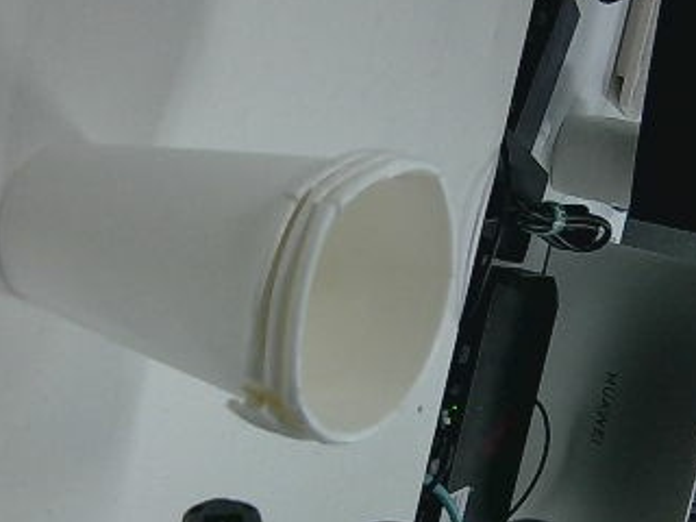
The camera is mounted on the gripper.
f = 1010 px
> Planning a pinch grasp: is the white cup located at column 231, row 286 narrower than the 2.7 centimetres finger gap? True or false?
false
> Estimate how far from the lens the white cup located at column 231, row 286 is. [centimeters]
24.0 centimetres
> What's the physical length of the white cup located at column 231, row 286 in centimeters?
13.6 centimetres
